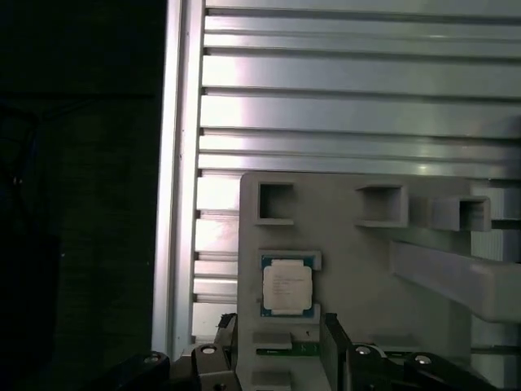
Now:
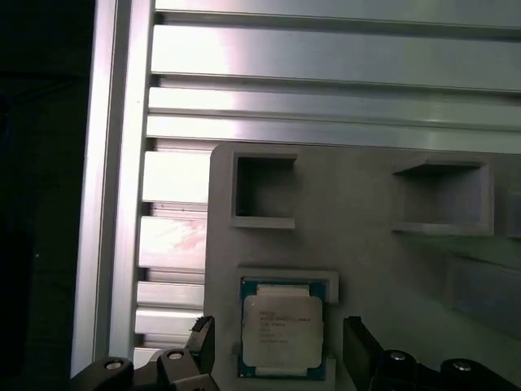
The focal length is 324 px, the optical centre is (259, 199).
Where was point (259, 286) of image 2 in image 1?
[272, 260]
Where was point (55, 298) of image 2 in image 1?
[82, 293]
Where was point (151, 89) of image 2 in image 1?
[200, 137]
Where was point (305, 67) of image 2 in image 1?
[299, 121]
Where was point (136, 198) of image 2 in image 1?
[192, 208]
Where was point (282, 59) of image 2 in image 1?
[284, 117]
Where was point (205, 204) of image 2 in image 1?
[237, 210]
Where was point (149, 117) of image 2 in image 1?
[199, 155]
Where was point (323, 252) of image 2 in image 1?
[312, 240]
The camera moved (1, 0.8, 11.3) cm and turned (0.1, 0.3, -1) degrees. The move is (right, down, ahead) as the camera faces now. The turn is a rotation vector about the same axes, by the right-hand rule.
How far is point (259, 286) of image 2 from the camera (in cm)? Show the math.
In image 1: (272, 260)
Lens distortion: small
With the camera's turn undone = (272, 260) rotated by (-0.1, -0.3, 1) degrees = (269, 261)
Parallax in y = 261 - 286 = -25 px
Pixels from centre = 261 - 199 = 62 px
Depth = (focal length * move down - pixels from centre * move ahead) / parallax = (324 * 0.8 - 62 * 11.3) / (-25) = (259.2 - 700.6) / (-25) = -441.4 / (-25) = 17.7 cm
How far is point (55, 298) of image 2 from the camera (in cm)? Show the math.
In image 1: (82, 293)
Lens distortion: small
With the camera's turn undone = (82, 293) rotated by (-0.1, -0.3, 1) degrees = (78, 291)
Parallax in x = 78 - 55 = 23 px
Pixels from centre = 78 - 259 = -181 px
Depth = (focal length * move right - pixels from centre * move ahead) / parallax = (324 * 1 - (-181) * 11.3) / 23 = (324 - (-2045.3)) / 23 = 2369.3 / 23 = 103.0 cm
